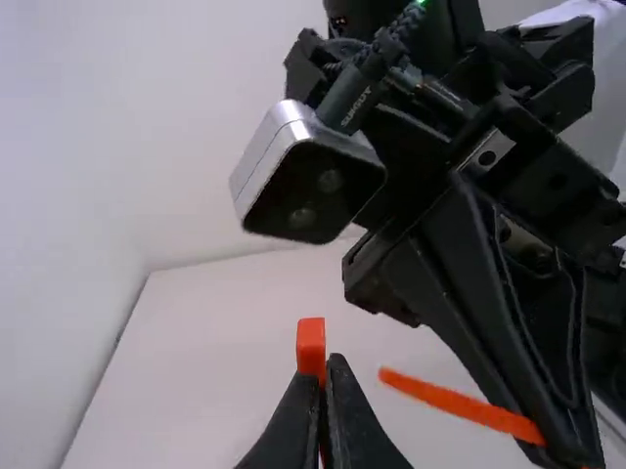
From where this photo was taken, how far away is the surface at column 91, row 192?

About 29.5 in

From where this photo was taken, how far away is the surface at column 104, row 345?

About 26.9 in

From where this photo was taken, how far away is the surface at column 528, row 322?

About 5.4 in

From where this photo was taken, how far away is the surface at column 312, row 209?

About 5.2 in

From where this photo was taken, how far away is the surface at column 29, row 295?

About 20.3 in

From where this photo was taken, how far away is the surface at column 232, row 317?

About 29.2 in

